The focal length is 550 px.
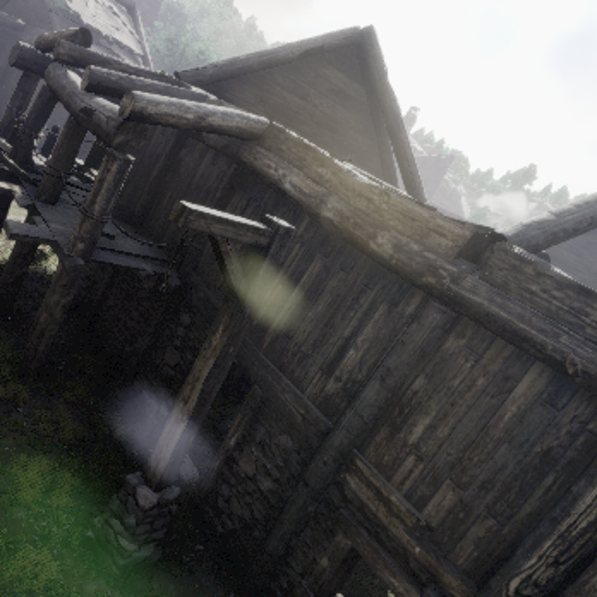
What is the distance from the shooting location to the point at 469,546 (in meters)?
5.80

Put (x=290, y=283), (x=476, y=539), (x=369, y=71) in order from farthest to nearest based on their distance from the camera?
(x=369, y=71), (x=290, y=283), (x=476, y=539)

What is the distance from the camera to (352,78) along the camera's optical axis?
16103 mm

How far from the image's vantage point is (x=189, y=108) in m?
8.63

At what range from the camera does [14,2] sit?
2609 cm

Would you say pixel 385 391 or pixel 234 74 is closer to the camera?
pixel 385 391

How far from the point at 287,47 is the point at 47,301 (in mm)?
9064

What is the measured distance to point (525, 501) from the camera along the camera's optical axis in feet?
18.2

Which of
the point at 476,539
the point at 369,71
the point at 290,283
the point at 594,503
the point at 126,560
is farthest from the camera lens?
the point at 369,71

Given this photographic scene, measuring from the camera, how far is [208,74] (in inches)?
523

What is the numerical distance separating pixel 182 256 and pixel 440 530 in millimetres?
6656

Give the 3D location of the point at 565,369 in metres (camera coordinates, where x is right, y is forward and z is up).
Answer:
(2.48, 5.60, -0.71)

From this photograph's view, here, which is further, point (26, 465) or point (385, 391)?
point (26, 465)

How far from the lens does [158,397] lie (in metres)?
9.83

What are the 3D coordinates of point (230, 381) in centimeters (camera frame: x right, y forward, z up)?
(-162, 1248, -196)

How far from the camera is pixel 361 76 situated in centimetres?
1625

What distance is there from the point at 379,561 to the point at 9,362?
6.95 meters

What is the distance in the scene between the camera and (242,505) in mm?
7894

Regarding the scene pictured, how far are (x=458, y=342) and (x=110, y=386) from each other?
692cm

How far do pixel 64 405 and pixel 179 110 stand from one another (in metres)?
5.36

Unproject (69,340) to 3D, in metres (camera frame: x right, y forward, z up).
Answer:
(-5.03, 11.38, -0.93)

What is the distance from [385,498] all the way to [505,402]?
175cm

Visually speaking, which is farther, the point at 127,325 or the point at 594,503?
the point at 127,325
